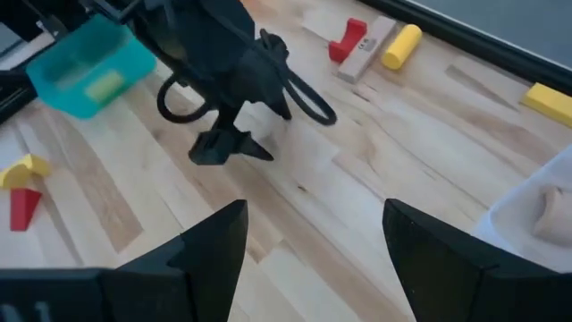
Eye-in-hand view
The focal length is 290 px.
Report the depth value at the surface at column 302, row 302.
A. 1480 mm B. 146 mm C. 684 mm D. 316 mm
D.
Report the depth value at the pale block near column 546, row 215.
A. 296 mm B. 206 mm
A.
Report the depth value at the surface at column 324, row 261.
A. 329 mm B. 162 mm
A.
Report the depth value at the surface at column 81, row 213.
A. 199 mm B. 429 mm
B.
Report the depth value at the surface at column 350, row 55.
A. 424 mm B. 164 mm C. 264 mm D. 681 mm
A.
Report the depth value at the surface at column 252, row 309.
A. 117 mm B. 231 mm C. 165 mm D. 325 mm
D.
